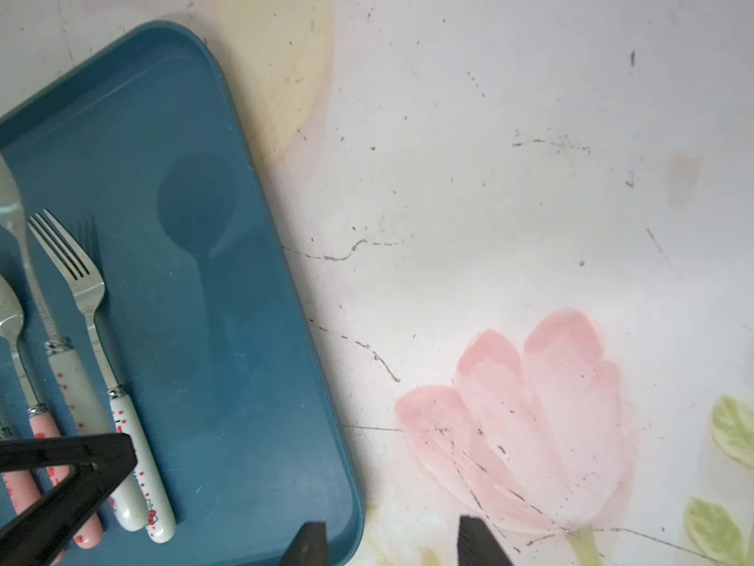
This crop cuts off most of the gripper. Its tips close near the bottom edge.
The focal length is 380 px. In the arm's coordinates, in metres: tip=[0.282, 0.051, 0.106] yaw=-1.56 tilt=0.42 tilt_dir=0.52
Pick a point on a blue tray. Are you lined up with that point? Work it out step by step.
Blue tray: pixel (123, 149)
Spot straight below the gripper: (430, 419)
Gap right in the image ≈ -0.166 m
Gap up in the image ≈ 0.130 m
Image right, in the arm's axes = (cos(yaw), sin(yaw)) = (cos(-1.56), sin(-1.56)) = (0.011, -1.000)
Image up, in the arm's axes = (-sin(yaw), cos(yaw)) = (1.000, 0.011)
Move = gap right × image right + gap up × image up = -0.166 × (0.011, -1.000) + 0.130 × (1.000, 0.011) = (0.128, 0.167) m
Target = tip + move = (0.282, 0.051) + (0.128, 0.167) = (0.410, 0.218) m
Distance to move = √(0.128² + 0.167²) = 0.210 m
Lined up (within 0.02 m)? 0.210 ≥ 0.02, so no
